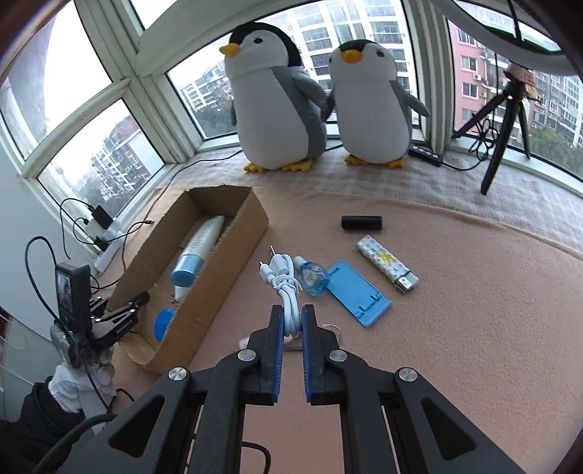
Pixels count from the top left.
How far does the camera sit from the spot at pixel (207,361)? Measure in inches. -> 8.7 inches
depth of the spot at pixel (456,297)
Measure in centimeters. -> 18.2 centimeters
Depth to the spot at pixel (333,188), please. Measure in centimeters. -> 34.6 centimeters
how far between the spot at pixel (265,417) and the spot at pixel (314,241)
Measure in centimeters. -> 21.5 centimeters
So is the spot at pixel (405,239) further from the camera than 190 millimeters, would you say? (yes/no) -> yes
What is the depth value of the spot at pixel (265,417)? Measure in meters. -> 0.166 meters
